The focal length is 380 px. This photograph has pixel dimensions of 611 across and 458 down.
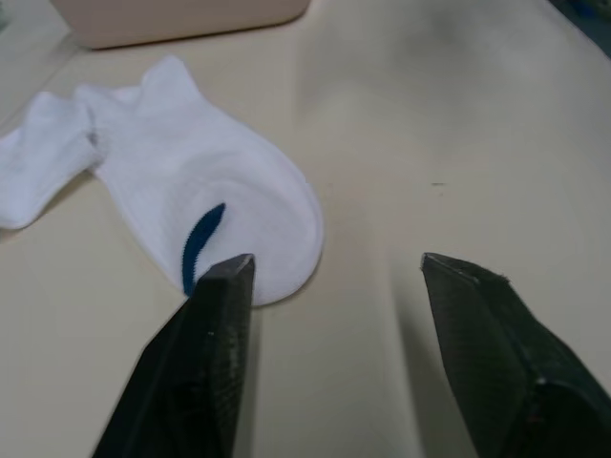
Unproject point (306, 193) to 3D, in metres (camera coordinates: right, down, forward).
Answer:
(0.000, -0.016, 0.177)

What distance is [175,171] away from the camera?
20.1 centimetres

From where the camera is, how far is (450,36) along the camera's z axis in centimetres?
26.1

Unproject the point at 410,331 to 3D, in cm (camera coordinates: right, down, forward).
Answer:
(3.5, 3.5, 12.6)

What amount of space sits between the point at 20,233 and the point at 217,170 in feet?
0.372

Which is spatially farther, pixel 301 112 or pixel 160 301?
pixel 301 112

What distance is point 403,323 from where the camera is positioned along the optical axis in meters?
0.128

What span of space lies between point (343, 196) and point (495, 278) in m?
0.103

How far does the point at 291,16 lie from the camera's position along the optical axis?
0.963 feet

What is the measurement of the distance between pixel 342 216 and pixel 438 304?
0.262ft

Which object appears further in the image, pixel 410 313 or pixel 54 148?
pixel 54 148

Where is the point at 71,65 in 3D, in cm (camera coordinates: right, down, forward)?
(-22.8, -15.7, 36.0)

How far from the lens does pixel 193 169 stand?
0.655ft

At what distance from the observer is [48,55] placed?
0.387 metres

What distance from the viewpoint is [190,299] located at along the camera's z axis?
72mm

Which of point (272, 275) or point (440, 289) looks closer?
point (440, 289)

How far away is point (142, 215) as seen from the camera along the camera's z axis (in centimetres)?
18.6

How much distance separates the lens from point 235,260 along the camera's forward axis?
0.095 metres

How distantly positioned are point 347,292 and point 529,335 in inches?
3.20

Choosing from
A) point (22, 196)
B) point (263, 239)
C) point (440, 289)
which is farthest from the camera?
point (22, 196)

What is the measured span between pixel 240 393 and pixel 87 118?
0.755 feet

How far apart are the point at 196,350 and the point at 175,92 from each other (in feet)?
0.745

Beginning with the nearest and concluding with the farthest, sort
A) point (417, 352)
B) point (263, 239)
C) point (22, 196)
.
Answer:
point (417, 352) < point (263, 239) < point (22, 196)
